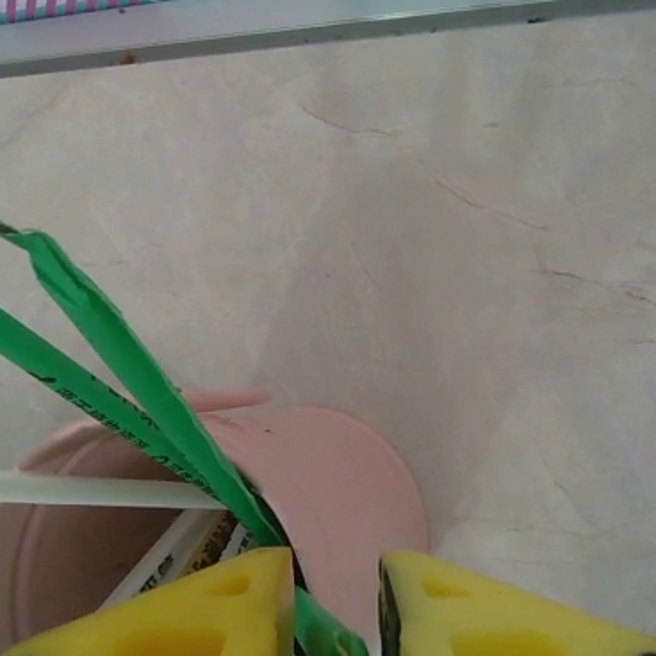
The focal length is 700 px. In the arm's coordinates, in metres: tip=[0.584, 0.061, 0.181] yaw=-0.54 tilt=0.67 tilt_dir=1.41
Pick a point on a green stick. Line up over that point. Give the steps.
Green stick: at (129, 364)
Where the gripper would land: (467, 488)
Error right in the picture ≈ -0.027 m
Error up in the picture ≈ 0.030 m
Picture right, in the arm's axes = (cos(yaw), sin(yaw)) = (cos(-0.54), sin(-0.54)) = (0.858, -0.514)
Picture up, in the arm's axes = (-sin(yaw), cos(yaw)) = (0.514, 0.858)
Move = error right * picture right + error up * picture up = -0.027 * (0.858, -0.514) + 0.030 * (0.514, 0.858) = (-0.008, 0.040) m
New position = tip + move = (0.584, 0.061) + (-0.008, 0.040) = (0.576, 0.101) m
Distance to move = sqrt((-0.008)^2 + 0.040^2) = 0.041 m
Lined up before moving (within 0.02 m)? 0.041 >= 0.02, so no
